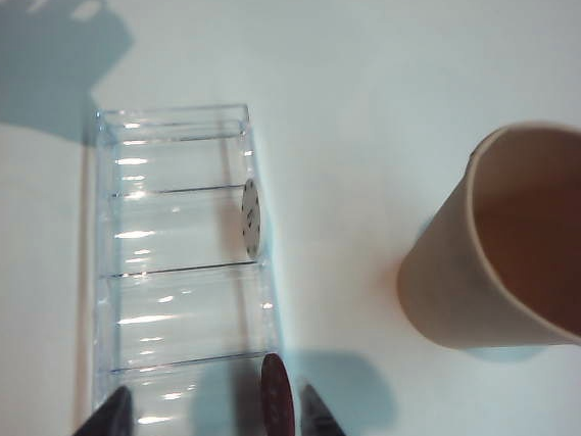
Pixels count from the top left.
Relative to the gripper, how far over to the left or right is the cup at 491,273?
A. right: 75 millimeters
B. left: 75 millimeters
Answer: A.
Depth estimate for the cup at 491,273, please.
A. 135 millimeters
B. 41 millimeters
C. 23 millimeters
D. 75 millimeters
Answer: A.
